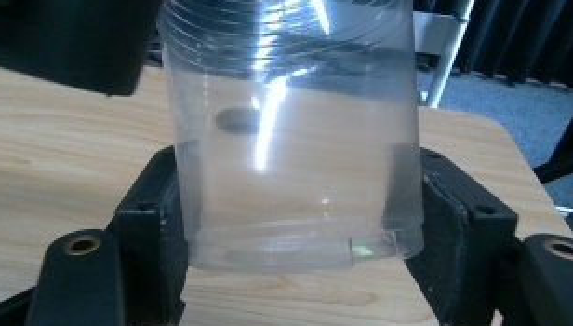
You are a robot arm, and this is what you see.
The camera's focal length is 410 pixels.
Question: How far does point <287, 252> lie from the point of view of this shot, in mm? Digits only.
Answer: 78

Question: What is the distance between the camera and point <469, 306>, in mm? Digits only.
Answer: 80

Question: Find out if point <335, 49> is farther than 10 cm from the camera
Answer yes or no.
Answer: no

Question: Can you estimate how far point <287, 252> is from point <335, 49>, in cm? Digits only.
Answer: 4.0

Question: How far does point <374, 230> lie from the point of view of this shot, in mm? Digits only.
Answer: 80

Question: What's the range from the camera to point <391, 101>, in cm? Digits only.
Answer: 8.1

